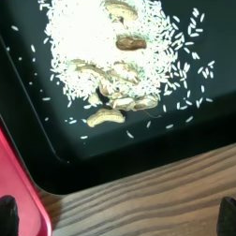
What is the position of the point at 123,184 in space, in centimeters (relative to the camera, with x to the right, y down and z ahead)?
(0.6, 6.3, 29.6)

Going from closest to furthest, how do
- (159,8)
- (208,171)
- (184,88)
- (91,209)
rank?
(159,8), (184,88), (208,171), (91,209)

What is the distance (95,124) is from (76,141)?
0.084ft

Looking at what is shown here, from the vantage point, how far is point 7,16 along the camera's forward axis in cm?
24.9

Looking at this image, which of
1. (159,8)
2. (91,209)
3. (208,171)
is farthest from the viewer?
(91,209)

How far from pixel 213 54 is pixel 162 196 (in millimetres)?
141

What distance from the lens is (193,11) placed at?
0.778 feet

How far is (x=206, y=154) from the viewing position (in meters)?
0.281

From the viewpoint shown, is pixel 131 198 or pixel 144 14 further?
pixel 131 198

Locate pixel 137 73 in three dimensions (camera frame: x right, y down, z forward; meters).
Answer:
(0.016, -0.037, 0.253)

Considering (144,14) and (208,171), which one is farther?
(208,171)

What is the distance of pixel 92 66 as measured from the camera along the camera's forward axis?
25.2cm

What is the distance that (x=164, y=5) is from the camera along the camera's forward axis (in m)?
0.237

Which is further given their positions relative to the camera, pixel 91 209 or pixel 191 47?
pixel 91 209

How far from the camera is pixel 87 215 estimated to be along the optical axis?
311mm

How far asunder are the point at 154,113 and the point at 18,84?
0.123m

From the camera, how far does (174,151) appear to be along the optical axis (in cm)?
25.5

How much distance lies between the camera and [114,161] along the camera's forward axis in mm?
275

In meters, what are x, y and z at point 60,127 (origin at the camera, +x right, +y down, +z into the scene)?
(-0.053, 0.009, 0.279)

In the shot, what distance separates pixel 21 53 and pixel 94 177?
0.407 ft

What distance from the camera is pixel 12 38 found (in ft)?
0.837

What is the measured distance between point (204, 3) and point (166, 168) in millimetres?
149

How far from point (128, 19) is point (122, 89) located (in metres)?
0.059
